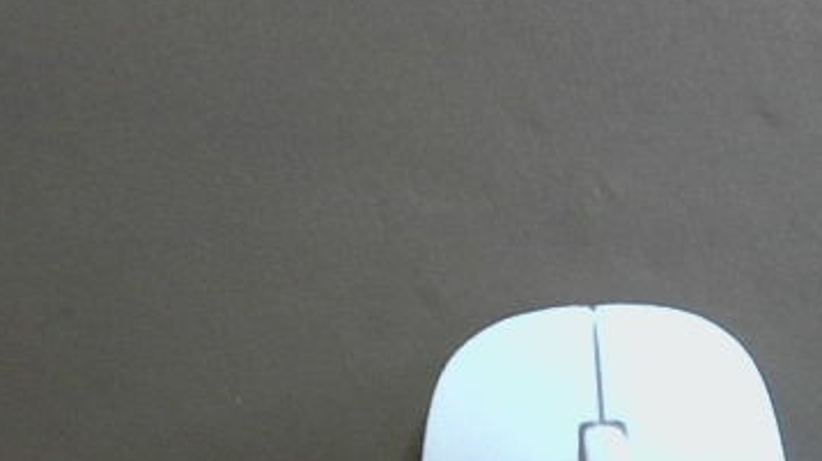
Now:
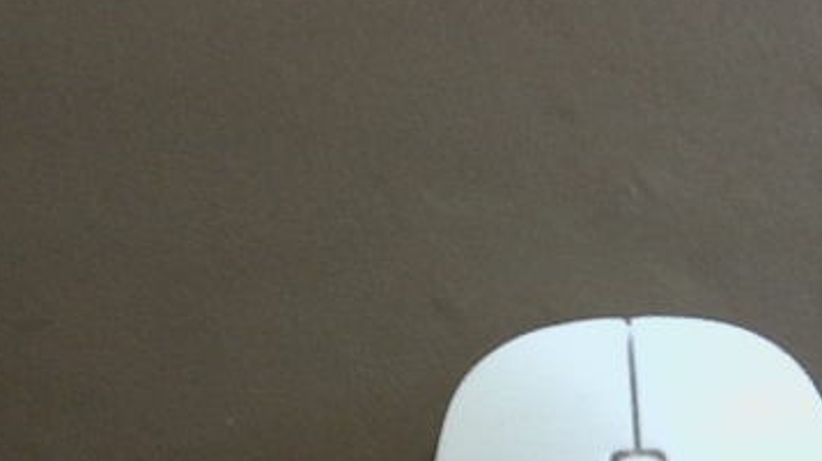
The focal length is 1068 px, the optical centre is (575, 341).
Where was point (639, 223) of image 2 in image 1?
[601, 222]
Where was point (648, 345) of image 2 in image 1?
[611, 329]
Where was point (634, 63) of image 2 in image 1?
[596, 78]
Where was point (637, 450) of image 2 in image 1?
[601, 421]
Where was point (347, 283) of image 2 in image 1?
[341, 276]
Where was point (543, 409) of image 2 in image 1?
[518, 386]
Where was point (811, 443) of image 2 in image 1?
[751, 414]
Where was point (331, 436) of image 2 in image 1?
[329, 413]
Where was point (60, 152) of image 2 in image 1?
[79, 158]
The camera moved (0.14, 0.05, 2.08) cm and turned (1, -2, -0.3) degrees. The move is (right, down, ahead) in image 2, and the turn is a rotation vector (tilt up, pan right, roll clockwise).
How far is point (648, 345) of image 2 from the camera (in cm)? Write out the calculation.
In image 1: (611, 329)
Lens distortion: small
With the camera's turn undone = (611, 329) rotated by (-1, 2, 0.3) degrees = (648, 348)
Disparity in y = 348 - 345 = 3 px, too small to triangulate
Depth by eye ≈ 14.5 cm
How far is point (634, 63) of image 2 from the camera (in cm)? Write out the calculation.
In image 1: (596, 78)
Lens distortion: small
With the camera's turn undone = (596, 78) rotated by (-1, 2, 0.3) degrees = (634, 98)
Disparity in y = 98 - 63 = 35 px
Pixels from centre = 98 - 341 = -243 px
Depth = (focal length × move down - pixels from centre × move ahead) / disparity = (1068 × 0.05 - (-243) × 2.08) / 35 = (53.4 - (-505.44)) / 35 = 558.84 / 35 = 16.0 cm
